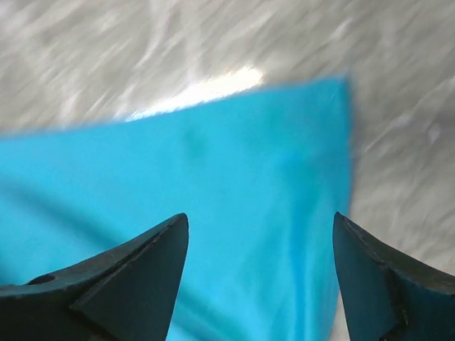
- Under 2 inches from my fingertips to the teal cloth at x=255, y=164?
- No.
